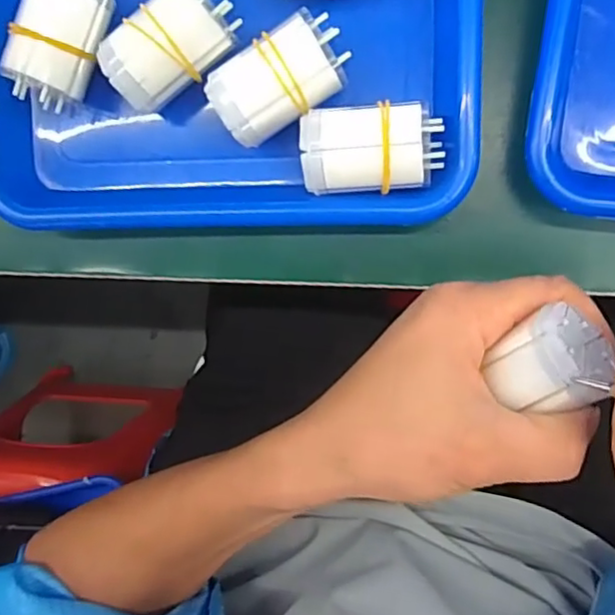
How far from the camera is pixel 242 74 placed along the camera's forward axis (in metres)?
0.273

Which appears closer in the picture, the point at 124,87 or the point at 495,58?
the point at 124,87

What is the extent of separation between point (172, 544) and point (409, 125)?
0.231 meters

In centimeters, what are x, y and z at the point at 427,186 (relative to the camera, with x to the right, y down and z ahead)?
(5.7, -5.7, 28.9)

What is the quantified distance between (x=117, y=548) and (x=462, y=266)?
230 millimetres

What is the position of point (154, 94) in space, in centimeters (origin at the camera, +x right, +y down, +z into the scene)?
(-7.2, -10.1, 29.0)

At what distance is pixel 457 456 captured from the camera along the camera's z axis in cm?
21.5

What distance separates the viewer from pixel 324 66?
27.4 cm

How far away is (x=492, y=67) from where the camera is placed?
31.7 centimetres

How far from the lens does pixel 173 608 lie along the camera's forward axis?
35.1 centimetres

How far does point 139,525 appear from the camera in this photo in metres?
0.310

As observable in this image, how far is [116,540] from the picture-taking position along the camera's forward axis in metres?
0.320

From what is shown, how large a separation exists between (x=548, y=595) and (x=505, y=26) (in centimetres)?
35.3

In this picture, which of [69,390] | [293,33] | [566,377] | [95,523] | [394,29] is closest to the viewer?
[566,377]

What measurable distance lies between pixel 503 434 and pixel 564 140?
16.0 cm

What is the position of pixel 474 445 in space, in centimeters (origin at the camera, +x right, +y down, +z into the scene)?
(5.8, 4.8, 21.4)

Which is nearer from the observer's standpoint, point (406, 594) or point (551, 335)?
point (551, 335)

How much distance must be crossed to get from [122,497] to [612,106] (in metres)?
0.320

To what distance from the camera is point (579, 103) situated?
0.295 meters

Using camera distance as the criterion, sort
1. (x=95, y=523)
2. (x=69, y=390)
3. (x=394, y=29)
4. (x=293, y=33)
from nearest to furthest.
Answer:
1. (x=293, y=33)
2. (x=394, y=29)
3. (x=95, y=523)
4. (x=69, y=390)

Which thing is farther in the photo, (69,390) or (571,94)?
(69,390)

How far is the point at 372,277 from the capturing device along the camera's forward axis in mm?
316

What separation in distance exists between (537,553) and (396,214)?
28.8cm
